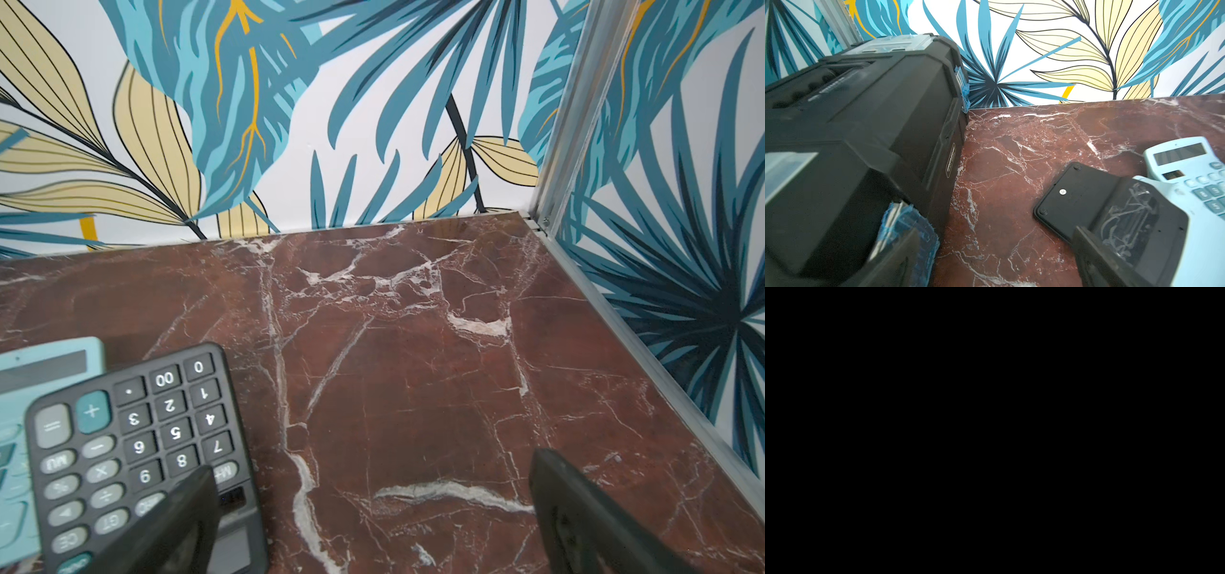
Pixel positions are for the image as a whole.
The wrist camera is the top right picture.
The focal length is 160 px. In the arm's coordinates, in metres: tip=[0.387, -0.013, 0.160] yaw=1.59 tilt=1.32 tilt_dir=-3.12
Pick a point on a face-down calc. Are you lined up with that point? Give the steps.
Face-down calc: pixel (1088, 198)
Spot straight below the gripper: (995, 285)
Error right in the picture ≈ 0.130 m
Error up in the picture ≈ 0.081 m
Picture right, in the arm's axes = (cos(yaw), sin(yaw)) = (cos(1.59), sin(1.59)) = (-0.019, 1.000)
Picture up, in the arm's axes = (-sin(yaw), cos(yaw)) = (-1.000, -0.019)
Move = error right * picture right + error up * picture up = 0.130 * (-0.019, 1.000) + 0.081 * (-1.000, -0.019) = (-0.083, 0.128) m
Target = tip + move = (0.387, -0.013) + (-0.083, 0.128) = (0.304, 0.115) m
Distance to move = sqrt((-0.083)^2 + 0.128^2) = 0.153 m
Lined up (within 0.02 m)? 0.153 >= 0.02, so no
